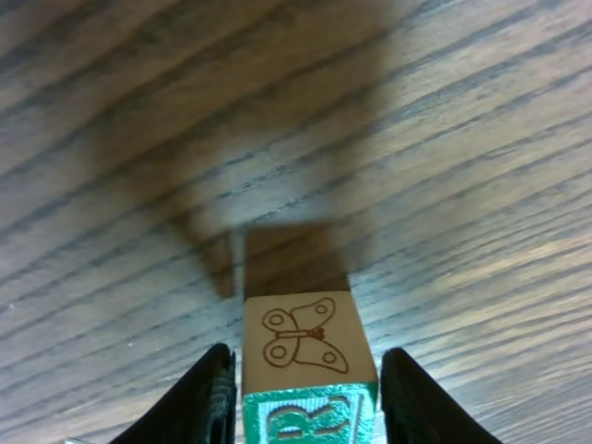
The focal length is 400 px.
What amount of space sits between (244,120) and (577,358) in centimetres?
14.3

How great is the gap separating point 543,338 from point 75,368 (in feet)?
0.480

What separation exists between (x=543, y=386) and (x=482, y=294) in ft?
0.199

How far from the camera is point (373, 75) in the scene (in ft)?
0.272

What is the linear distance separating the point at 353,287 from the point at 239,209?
3.9 cm

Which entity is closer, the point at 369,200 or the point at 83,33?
the point at 83,33

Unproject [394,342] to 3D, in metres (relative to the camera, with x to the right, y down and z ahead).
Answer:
(0.031, 0.038, 0.123)

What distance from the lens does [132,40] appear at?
7.6cm

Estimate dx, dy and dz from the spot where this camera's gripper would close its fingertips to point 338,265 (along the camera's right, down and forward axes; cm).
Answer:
(0.6, -2.3, 1.2)

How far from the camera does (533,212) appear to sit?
0.104m

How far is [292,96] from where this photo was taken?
0.275 ft

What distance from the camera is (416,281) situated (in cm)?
11.2

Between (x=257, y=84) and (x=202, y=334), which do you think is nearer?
(x=257, y=84)

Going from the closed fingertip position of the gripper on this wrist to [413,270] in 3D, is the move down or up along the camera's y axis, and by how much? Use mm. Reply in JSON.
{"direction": "up", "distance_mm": 21}

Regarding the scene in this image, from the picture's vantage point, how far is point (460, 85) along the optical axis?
3.36 inches

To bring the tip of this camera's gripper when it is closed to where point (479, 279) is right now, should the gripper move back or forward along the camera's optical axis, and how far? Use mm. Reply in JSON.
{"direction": "forward", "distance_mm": 19}

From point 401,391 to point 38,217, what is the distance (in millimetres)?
86

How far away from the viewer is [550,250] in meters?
0.111

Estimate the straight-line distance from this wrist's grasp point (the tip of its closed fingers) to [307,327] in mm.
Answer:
10

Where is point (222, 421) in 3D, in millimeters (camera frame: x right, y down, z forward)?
(-15, 41, 83)

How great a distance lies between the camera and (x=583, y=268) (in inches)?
4.56

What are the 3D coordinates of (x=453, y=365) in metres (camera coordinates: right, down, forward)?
(0.053, 0.049, 0.132)

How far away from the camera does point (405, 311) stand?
4.62 inches

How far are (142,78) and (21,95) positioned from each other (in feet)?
0.076

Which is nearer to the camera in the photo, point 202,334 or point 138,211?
point 138,211
